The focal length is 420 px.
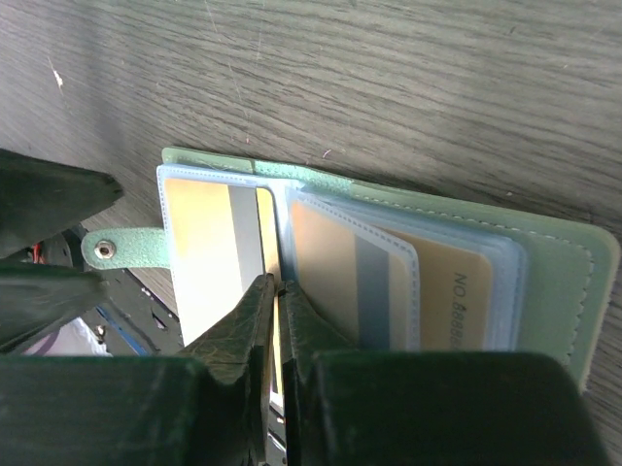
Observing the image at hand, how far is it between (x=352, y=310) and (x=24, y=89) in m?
0.288

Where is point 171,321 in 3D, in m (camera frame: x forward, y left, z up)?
(0.235, 0.080, -0.051)

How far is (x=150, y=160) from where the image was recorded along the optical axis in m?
0.193

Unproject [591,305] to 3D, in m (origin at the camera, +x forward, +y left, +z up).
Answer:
(0.089, -0.057, -0.015)

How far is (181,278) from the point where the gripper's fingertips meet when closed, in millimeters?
54

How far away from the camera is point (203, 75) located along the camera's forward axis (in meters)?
0.149

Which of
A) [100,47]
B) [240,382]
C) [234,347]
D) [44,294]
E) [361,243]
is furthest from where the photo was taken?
[100,47]

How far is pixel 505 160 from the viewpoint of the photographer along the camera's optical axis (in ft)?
0.304

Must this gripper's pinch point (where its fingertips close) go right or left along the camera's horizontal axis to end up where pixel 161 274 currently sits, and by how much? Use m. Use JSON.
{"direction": "left", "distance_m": 0.068}

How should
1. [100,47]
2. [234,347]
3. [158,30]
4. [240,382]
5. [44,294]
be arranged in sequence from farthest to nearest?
1. [100,47]
2. [158,30]
3. [44,294]
4. [234,347]
5. [240,382]

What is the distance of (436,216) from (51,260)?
337 millimetres

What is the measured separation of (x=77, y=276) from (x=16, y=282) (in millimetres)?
18

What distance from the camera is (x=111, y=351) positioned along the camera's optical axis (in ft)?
1.048

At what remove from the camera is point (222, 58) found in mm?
140

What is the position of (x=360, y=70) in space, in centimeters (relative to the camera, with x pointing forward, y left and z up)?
(10.8, -1.2, 4.1)

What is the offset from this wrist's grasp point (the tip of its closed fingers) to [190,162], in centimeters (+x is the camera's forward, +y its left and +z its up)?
(2.0, 3.6, 4.9)

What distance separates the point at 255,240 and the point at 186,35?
7.8 cm

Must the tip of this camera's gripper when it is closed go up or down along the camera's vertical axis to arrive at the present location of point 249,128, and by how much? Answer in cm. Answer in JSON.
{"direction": "up", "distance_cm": 5.5}

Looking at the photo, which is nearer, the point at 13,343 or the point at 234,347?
the point at 234,347

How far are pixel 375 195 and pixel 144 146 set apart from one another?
127 mm

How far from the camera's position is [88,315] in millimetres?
331

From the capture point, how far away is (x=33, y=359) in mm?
33

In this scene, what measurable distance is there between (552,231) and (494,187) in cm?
1.5

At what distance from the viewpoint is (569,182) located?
3.40 inches

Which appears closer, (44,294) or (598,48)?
(598,48)

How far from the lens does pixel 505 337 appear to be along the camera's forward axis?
98 mm

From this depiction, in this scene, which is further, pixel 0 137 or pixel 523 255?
pixel 0 137
